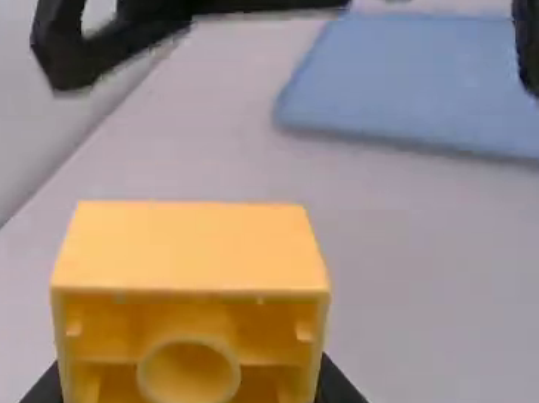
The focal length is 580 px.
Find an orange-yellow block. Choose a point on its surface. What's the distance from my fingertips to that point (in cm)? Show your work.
Where the fingertips would meet: pixel (188, 377), depth ≈ 9.5 cm
Orange-yellow block: pixel (191, 303), depth ≈ 6.8 cm
Forward = object depth - fingertip depth = 6.8 - 9.5 = -2.7 cm
Right of the fingertips ≈ 0.0 cm
Down from the fingertips ≈ -1.9 cm
Straight-line distance = √(forward² + right² + down²) = √((-2.7)² + 0.0² + (-1.9)²) = 3.3 cm
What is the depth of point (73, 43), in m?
0.123
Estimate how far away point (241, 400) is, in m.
0.076
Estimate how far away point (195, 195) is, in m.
0.543
